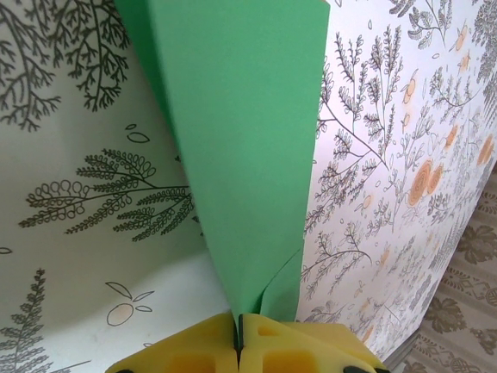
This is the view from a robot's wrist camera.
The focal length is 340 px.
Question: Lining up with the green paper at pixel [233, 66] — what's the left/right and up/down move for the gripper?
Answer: Left 0.1 cm, then up 6.6 cm

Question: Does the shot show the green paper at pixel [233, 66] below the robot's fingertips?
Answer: No

